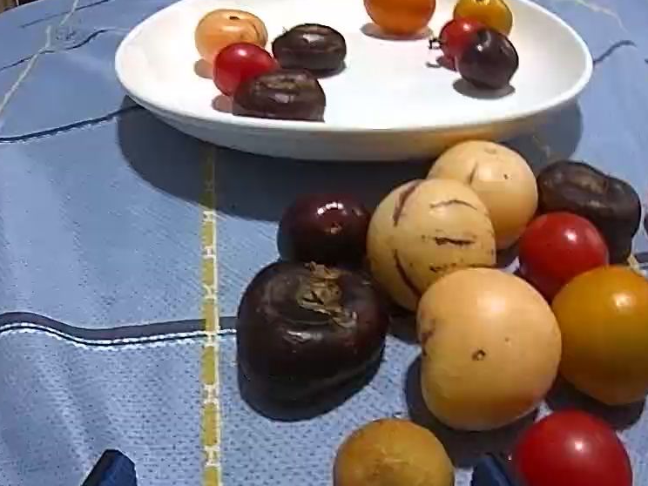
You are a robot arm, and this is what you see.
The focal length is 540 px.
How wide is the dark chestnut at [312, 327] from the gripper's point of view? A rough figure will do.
It measures about 4 cm.
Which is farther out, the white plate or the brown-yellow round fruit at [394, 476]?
The white plate is deeper.
